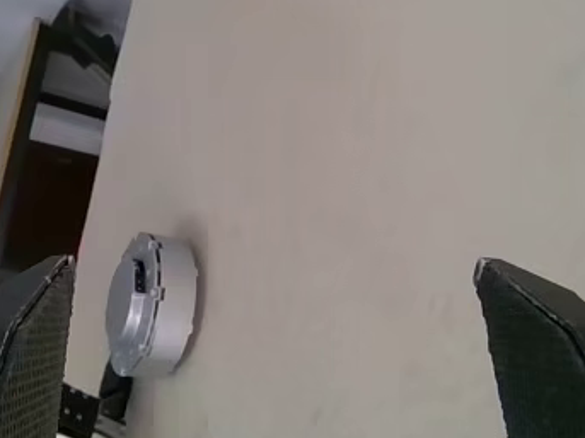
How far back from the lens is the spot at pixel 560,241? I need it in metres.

I'd say 0.199 m.

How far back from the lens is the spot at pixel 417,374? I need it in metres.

I'd say 0.236 m.

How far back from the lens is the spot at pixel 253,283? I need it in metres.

I'd say 0.350 m.

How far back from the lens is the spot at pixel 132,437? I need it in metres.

I'd say 0.458 m.

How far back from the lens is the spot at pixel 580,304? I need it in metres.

I'd say 0.091 m.

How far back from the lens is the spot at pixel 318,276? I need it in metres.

I'd say 0.298 m.

